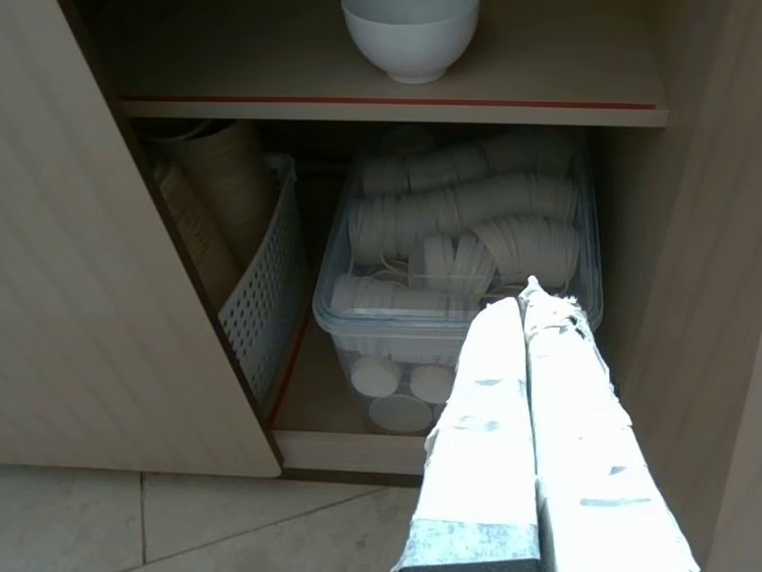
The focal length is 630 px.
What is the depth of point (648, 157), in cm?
57.5
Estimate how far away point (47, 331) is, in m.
0.616
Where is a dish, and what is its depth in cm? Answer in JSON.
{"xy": [411, 32], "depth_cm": 50.7}
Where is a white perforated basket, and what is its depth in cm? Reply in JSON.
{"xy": [267, 278], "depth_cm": 79.8}
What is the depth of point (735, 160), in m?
0.376
